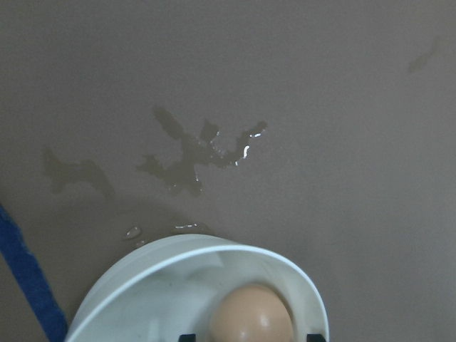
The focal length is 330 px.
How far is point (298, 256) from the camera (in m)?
0.202
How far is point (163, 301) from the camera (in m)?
0.164
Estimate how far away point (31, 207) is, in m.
0.136
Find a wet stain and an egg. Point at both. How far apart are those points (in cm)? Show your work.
Wet stain: at (64, 174), depth ≈ 13.9 cm
Egg: at (252, 315), depth ≈ 15.8 cm
Gap in the image plane ≈ 10.5 cm
Depth gap = 15.8 − 13.9 = 1.9 cm
Straight-line distance = √(gap in the image plane² + depth gap²) = √(10.5² + 1.9²) = 10.7 cm
